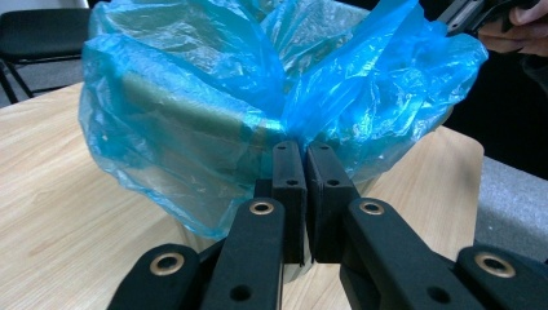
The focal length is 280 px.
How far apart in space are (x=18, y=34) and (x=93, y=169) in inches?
37.25

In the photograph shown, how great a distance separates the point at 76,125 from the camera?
381 millimetres

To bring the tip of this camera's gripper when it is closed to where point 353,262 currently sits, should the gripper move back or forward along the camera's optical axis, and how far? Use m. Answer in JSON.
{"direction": "back", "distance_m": 0.039}

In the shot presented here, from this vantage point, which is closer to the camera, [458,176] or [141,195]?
[141,195]

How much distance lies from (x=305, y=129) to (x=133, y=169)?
0.094 m

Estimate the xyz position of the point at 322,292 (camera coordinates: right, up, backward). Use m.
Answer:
(0.044, -0.126, -0.257)

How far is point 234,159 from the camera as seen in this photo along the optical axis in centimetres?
11.6

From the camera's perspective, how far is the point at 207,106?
10.0 cm

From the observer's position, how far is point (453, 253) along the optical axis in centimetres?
30.4

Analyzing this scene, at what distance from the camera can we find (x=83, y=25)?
1026 mm

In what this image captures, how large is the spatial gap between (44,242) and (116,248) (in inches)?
2.59

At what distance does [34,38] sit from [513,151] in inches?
65.41

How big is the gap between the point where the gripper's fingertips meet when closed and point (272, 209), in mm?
43

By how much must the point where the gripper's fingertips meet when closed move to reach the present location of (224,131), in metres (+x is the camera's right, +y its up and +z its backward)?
(-0.028, 0.016, 0.010)

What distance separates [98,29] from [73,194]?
225 millimetres

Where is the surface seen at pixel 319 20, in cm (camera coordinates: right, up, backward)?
(3.8, 11.2, -23.2)

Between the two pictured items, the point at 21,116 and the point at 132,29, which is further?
the point at 21,116

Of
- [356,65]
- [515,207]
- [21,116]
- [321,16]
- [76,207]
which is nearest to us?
[356,65]

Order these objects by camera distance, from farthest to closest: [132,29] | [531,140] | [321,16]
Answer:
1. [531,140]
2. [321,16]
3. [132,29]

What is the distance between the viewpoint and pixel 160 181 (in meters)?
0.149

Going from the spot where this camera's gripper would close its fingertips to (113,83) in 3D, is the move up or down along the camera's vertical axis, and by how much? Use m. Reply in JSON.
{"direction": "up", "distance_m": 0.034}

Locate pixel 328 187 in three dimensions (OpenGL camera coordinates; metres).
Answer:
(0.015, -0.009, -0.077)

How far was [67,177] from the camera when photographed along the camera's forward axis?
31.7 centimetres

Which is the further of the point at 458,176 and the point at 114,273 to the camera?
the point at 458,176

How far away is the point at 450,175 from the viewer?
15.68 inches

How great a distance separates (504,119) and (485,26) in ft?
2.967

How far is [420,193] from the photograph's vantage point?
14.39 inches
